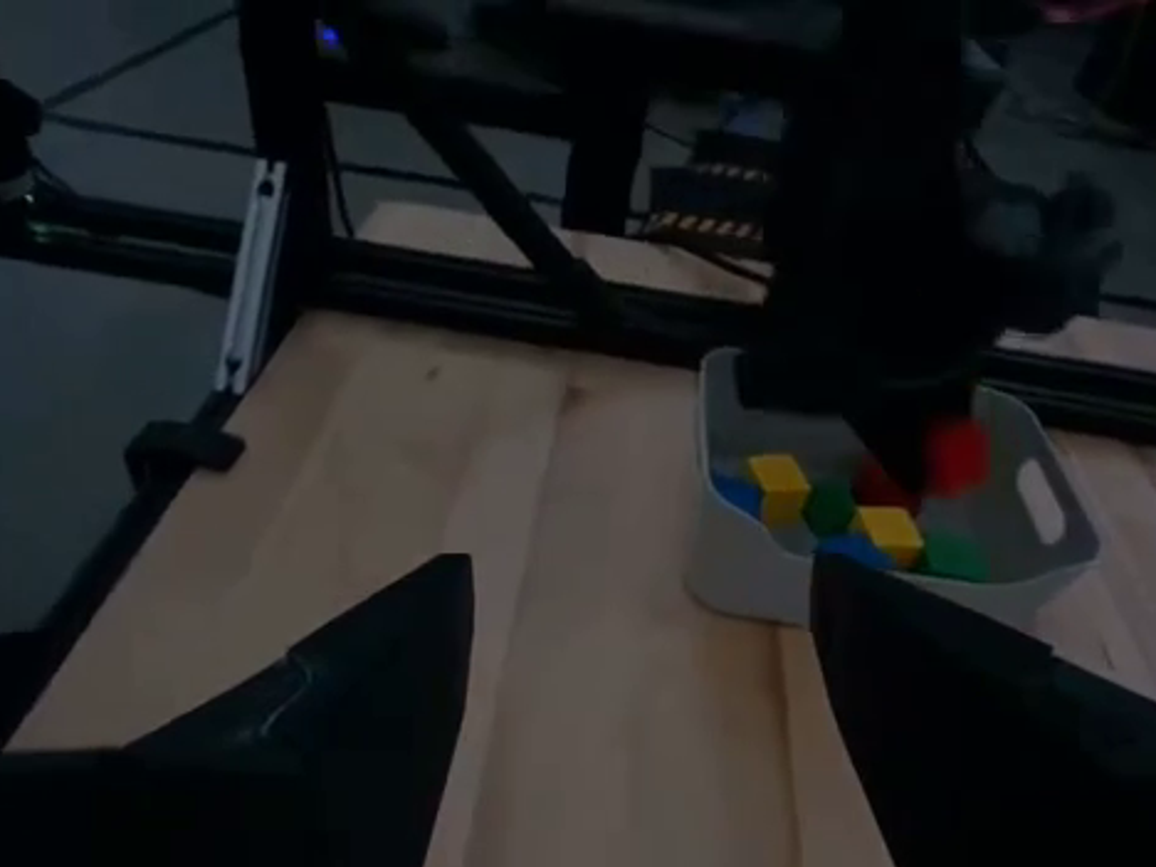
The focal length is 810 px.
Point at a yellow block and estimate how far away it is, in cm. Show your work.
Location: (776, 473)
Edges: (772, 454), (791, 521)
Size in the image = sqrt((791 - 772)^2 + (521 - 454)^2) = 70 px
Physical size ≈ 4.0 cm
Depth = focal length * physical size / size in the image = 810 * 4.0 / 70 = 46.3 cm
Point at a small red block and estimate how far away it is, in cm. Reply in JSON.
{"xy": [957, 440], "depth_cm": 40.0}
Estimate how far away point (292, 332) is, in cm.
56.0
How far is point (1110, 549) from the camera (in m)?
0.498
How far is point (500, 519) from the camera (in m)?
0.453
